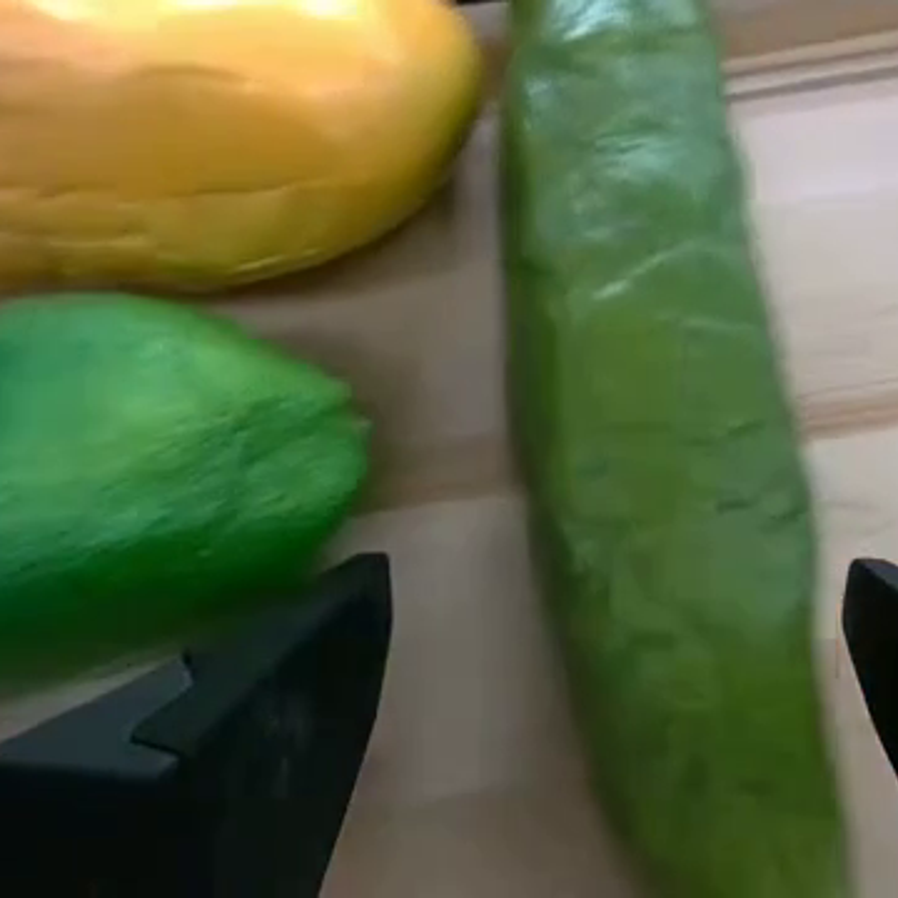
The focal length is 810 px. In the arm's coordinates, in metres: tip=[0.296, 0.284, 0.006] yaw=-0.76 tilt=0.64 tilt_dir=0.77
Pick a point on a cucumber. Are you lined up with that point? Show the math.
Cucumber: pixel (669, 450)
Spot straight below the gripper: (636, 596)
Offset right in the image ≈ 0.003 m
Offset up in the image ≈ 0.016 m
Image right, in the arm's axes = (cos(yaw), sin(yaw)) = (cos(-0.76), sin(-0.76)) = (0.725, -0.689)
Image up, in the arm's axes = (-sin(yaw), cos(yaw)) = (0.689, 0.725)
Move = offset right × image right + offset up × image up = 0.003 × (0.725, -0.689) + 0.016 × (0.689, 0.725) = (0.013, 0.010) m
New position = tip + move = (0.296, 0.284) + (0.013, 0.010) = (0.309, 0.294) m
Distance to move = √(0.013² + 0.010²) = 0.016 m
Lined up (within 0.02 m)? 0.016 < 0.02, so yes
